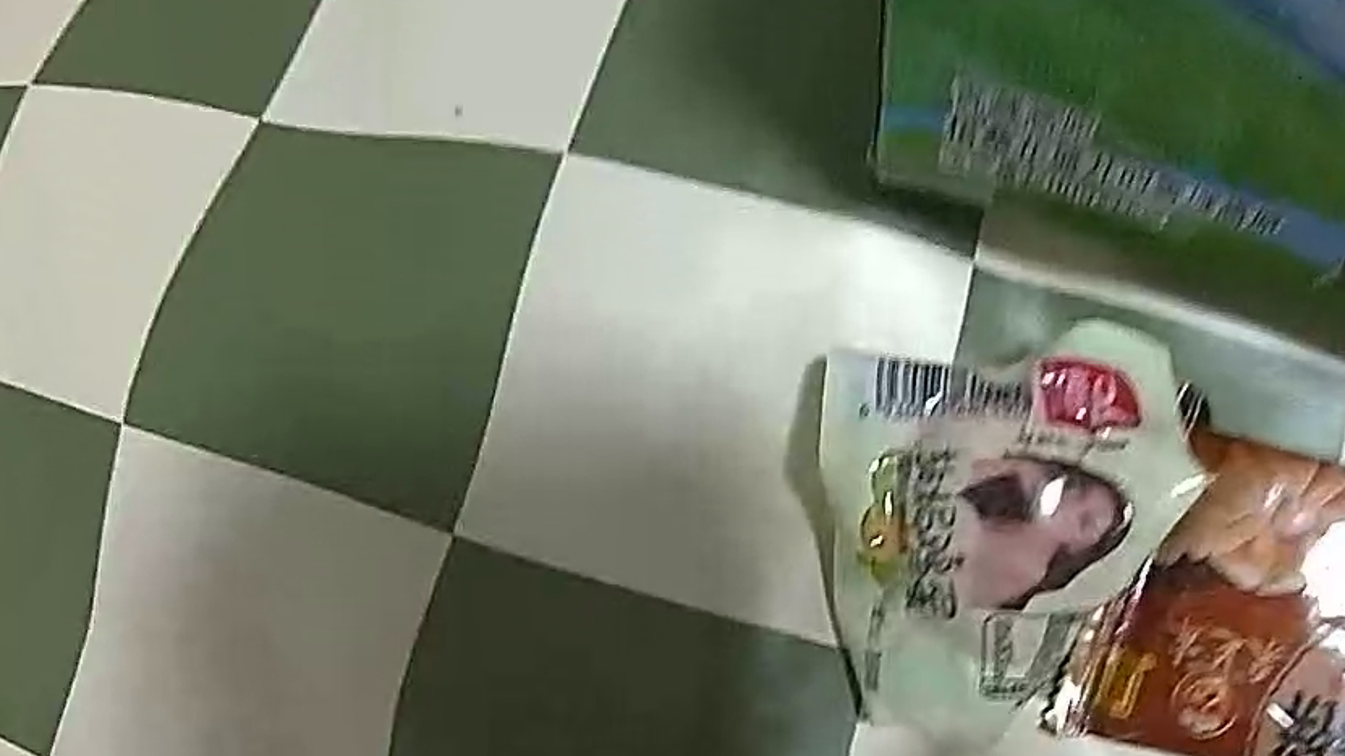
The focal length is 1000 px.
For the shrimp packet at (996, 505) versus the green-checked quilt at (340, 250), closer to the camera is the shrimp packet.
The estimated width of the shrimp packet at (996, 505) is 6 centimeters.
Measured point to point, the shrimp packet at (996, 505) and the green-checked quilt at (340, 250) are 14 centimeters apart.
